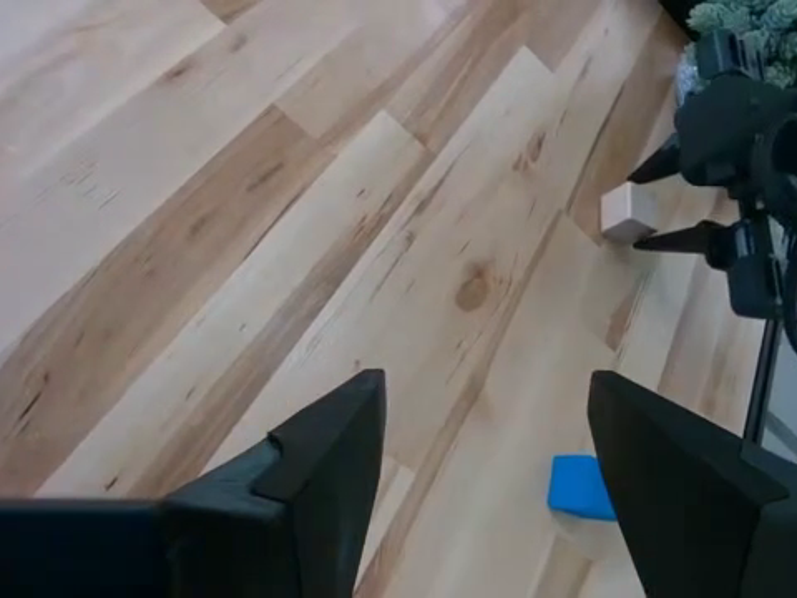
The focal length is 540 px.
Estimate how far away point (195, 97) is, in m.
0.268
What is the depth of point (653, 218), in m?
0.383
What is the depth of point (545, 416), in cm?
32.3
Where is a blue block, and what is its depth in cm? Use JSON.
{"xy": [580, 497], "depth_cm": 29.3}
